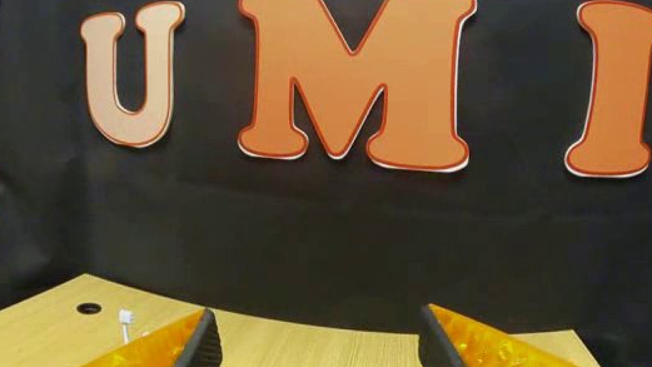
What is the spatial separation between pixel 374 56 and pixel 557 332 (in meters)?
0.677

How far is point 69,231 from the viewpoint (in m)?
0.861

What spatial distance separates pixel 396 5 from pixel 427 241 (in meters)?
0.439

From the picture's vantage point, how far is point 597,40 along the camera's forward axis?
50.1 centimetres

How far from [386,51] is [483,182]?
28.0cm

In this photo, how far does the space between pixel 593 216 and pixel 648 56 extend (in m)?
0.323

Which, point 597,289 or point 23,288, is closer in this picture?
point 597,289

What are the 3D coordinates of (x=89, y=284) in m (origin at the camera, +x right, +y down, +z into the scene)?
(-0.571, 0.298, 0.832)

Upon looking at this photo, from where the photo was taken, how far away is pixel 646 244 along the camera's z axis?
0.549m

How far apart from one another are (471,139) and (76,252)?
0.950m

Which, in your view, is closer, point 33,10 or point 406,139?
point 406,139

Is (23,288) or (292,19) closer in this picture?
(292,19)

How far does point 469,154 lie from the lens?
0.599 meters

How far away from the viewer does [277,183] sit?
2.264 ft

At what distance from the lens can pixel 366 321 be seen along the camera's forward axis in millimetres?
726

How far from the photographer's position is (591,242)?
0.579 meters

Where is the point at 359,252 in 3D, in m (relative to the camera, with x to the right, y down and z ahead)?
(0.059, 0.137, 0.688)

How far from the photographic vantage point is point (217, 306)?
0.801 m

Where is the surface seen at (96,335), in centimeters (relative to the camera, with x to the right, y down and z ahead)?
(-43.3, 34.7, 63.4)

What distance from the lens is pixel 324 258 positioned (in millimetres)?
708

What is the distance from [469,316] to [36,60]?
117.2 centimetres
